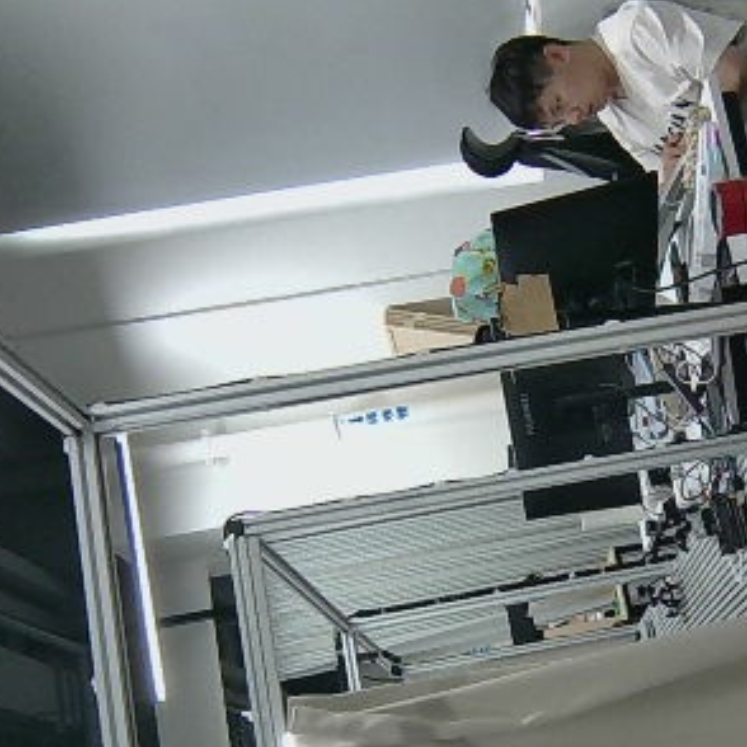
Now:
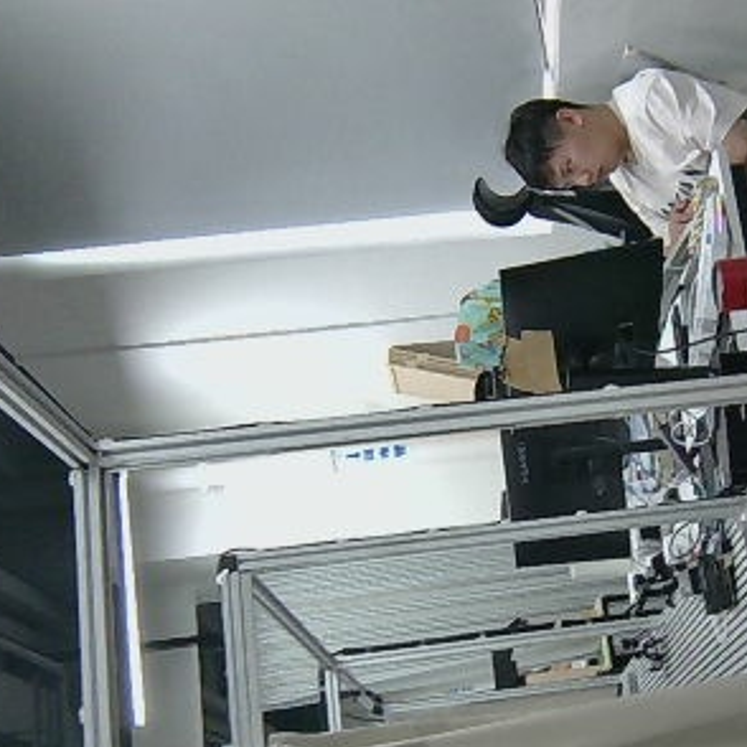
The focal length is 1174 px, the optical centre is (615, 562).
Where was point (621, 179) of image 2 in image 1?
[610, 115]
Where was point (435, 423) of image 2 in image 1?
[436, 368]
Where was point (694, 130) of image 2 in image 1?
[684, 60]
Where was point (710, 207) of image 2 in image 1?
[703, 137]
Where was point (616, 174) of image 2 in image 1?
[605, 111]
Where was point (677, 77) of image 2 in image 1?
[662, 6]
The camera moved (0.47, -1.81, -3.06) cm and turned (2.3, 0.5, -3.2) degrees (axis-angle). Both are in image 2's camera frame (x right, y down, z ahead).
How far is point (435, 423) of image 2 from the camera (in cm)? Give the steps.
Same point in image 1: (436, 368)
Lens distortion: small
Without the rotation = (436, 368) rotated by (-2.3, -0.5, 3.2) degrees = (436, 406)
Shift in y = 406 - 423 = -17 px
Pixels from centre = 406 - 562 = -156 px
Depth = (focal length * move down - pixels from centre * move ahead) / shift = (1174 * (-1.81) - (-156) * (-3.06)) / (-17) = (-2124.94 - 477.36) / (-17) = -2602.3 / (-17) = 153.1 cm
